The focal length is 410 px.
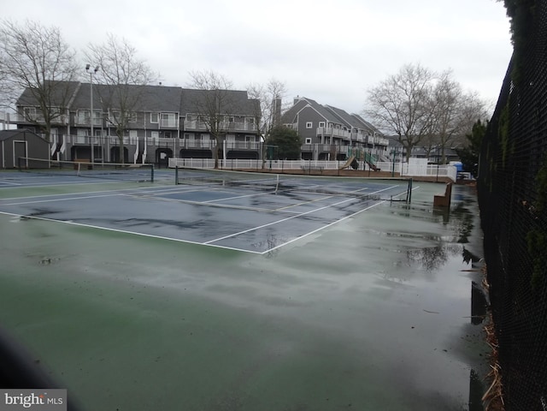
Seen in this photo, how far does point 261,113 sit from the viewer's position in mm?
50938

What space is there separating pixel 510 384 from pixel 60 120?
6170cm

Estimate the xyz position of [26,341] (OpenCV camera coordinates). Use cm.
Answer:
(-241, 132, 404)

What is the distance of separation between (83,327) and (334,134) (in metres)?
68.5

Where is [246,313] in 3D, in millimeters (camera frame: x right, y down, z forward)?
(-321, 1288, 4934)

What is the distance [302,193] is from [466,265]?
14.8 metres

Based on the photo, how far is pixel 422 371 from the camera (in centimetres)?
374

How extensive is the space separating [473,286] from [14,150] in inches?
1466

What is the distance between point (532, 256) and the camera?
2.74 metres

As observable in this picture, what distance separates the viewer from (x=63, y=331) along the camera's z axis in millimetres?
4262

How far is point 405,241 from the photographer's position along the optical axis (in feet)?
32.4

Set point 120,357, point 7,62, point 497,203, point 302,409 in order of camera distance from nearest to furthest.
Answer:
point 302,409 → point 120,357 → point 497,203 → point 7,62

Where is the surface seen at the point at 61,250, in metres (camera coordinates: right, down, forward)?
(-3.89, 0.83, 7.62)

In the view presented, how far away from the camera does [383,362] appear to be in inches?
152

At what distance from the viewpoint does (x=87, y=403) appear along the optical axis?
3.07m

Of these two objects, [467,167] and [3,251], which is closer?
[3,251]

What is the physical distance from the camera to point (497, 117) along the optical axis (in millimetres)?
9914

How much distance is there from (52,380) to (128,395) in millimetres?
622

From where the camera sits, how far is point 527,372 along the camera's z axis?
8.57ft

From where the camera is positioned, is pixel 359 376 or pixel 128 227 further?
pixel 128 227

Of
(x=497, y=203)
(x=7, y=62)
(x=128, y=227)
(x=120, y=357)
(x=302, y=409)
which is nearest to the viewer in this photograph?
(x=302, y=409)

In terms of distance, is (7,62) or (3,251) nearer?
(3,251)

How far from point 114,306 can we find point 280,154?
53.6m
